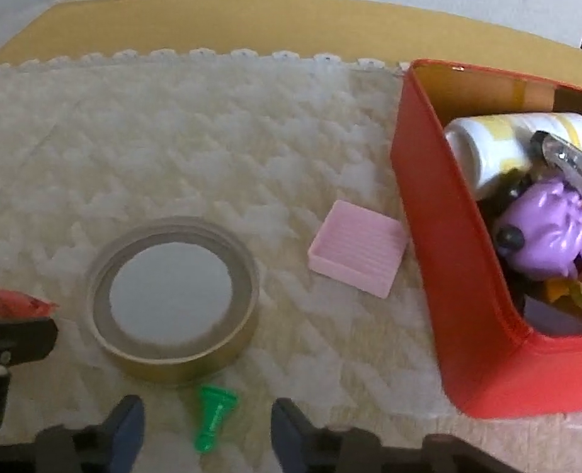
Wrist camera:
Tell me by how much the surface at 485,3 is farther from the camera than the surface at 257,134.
75.8 cm

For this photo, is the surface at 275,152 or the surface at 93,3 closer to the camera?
the surface at 275,152

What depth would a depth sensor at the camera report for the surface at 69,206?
25.2 cm

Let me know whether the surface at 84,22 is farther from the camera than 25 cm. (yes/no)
yes

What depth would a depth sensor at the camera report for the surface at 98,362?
18.7 cm

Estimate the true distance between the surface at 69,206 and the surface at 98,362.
10.8 cm

